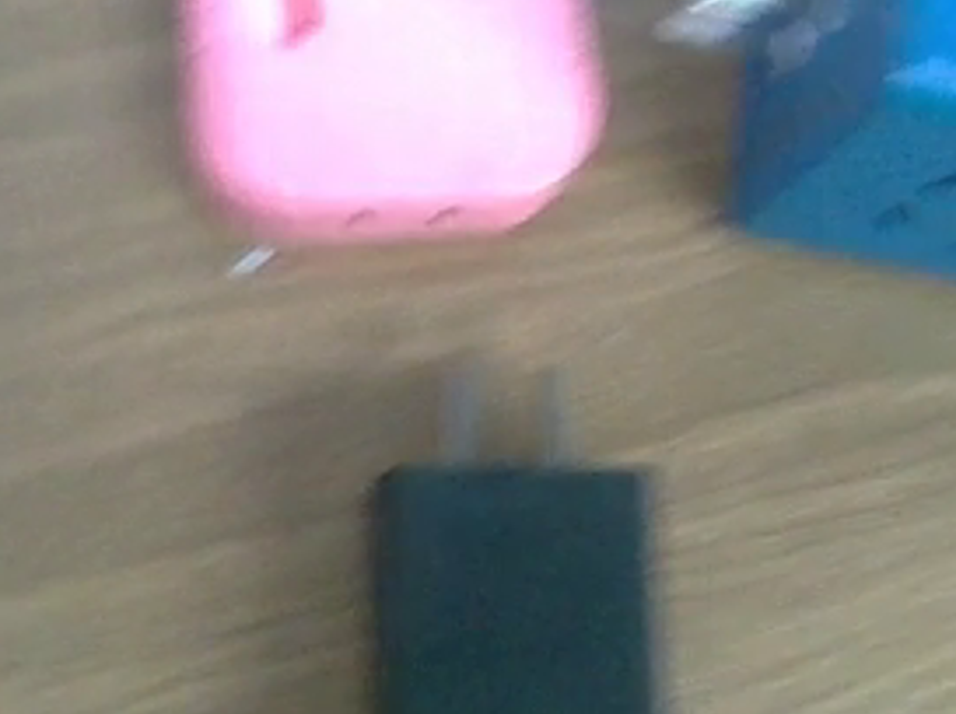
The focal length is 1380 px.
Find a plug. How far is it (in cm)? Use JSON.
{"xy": [516, 666], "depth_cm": 16.3}
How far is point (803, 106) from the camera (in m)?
0.187
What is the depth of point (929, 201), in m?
0.187
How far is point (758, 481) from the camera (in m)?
0.200
